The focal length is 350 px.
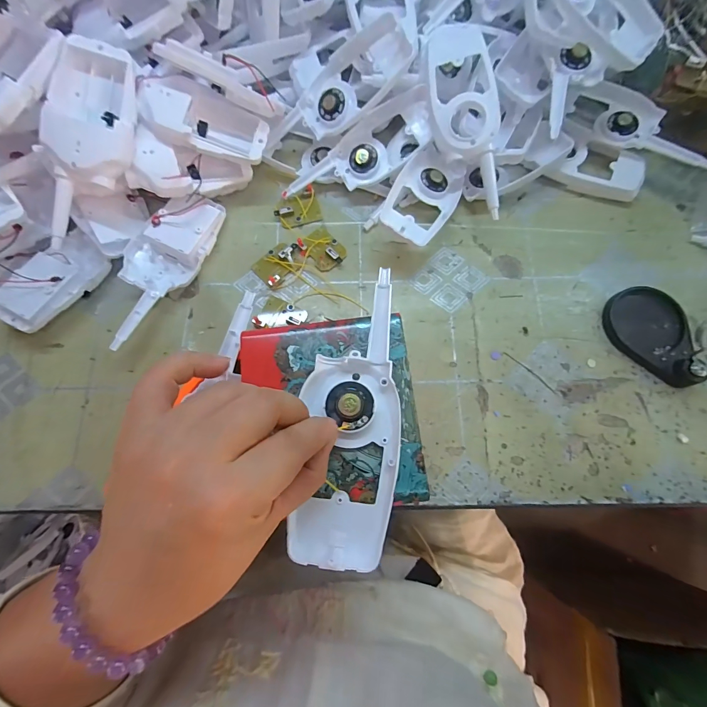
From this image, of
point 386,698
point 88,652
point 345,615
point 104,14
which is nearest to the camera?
point 88,652

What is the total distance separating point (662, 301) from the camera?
324 millimetres

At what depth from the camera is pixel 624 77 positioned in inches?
14.43

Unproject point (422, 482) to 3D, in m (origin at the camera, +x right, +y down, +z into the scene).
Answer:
(0.040, 0.075, 0.204)

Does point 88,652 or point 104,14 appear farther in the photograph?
point 104,14

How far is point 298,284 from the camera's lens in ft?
1.121

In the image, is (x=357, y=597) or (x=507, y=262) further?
(x=507, y=262)

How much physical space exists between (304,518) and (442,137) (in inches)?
13.10

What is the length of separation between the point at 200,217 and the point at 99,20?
7.16 inches

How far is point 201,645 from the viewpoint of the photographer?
0.840 feet

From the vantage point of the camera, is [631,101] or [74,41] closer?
[74,41]

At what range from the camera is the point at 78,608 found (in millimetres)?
148

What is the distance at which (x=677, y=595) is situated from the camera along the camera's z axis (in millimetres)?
755

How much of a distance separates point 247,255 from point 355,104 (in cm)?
17.8

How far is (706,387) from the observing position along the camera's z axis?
0.303 meters

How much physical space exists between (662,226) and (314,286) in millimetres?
349

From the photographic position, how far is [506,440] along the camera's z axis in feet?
0.978

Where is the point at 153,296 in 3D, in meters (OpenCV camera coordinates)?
(-0.181, -0.051, 0.318)

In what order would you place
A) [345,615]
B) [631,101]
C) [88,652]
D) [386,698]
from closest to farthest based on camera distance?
[88,652] → [386,698] → [345,615] → [631,101]

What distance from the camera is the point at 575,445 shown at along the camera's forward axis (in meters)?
0.294

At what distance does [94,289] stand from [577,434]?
18.17 inches

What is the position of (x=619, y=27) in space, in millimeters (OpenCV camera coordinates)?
(233, -285, 309)

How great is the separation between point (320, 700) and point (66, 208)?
39.8cm
